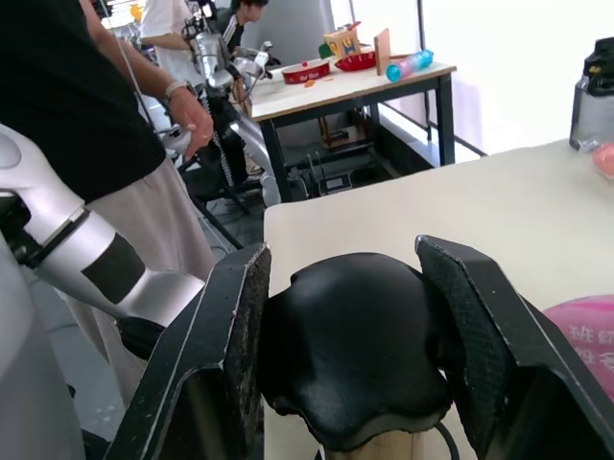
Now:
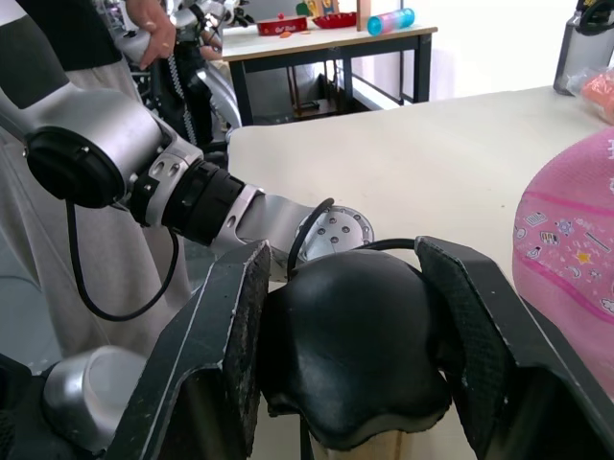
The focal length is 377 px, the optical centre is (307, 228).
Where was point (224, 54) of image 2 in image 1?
[254, 112]
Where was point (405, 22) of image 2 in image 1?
[424, 64]
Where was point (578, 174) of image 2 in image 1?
hidden
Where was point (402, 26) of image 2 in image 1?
[421, 67]
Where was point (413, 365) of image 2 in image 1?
on the gripper
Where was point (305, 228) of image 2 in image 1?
hidden
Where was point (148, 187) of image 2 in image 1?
hidden
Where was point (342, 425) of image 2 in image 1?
on the gripper
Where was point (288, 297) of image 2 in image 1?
on the gripper
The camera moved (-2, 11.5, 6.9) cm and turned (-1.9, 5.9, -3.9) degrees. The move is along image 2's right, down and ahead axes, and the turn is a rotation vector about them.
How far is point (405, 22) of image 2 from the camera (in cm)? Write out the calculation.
Match in image 1: (424, 64)
Lens distortion: small
Corrected for the turn = (424, 64) rotated by (1.9, -5.9, 3.9) degrees = (395, 61)
Disparity in y = 61 − 22 = 39 px
Pixels from centre = 61 − 228 = -167 px
Depth = (focal length × move down − pixels from centre × move ahead) / disparity = (377 × 11.5 − (-167) × 6.9) / 39 = (4335.5 − (-1152.3)) / 39 = 5487.8 / 39 = 140.7 cm
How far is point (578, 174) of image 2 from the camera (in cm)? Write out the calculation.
Match in image 1: hidden, so can't triangulate
Depth by eye ≈ 23.5 cm
